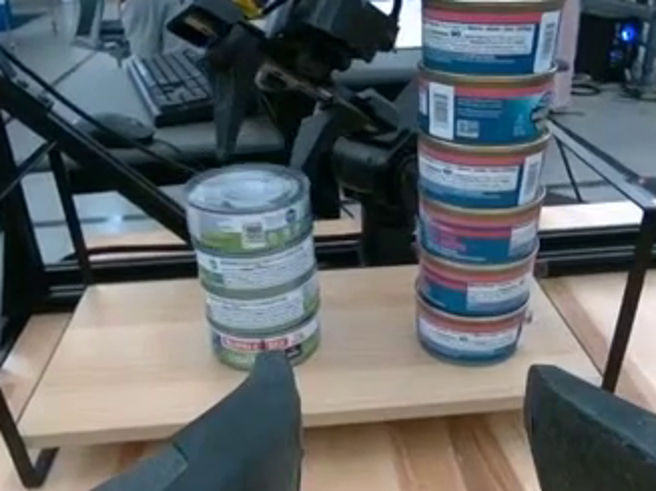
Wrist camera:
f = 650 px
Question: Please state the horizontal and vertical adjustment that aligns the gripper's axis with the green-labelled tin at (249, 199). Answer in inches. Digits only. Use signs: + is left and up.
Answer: [+3.1, -1.6]

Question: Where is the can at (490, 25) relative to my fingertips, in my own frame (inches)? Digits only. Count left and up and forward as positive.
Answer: [-2.4, +2.5, +11.2]

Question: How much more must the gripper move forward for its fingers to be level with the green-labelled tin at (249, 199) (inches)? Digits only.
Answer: 12.0

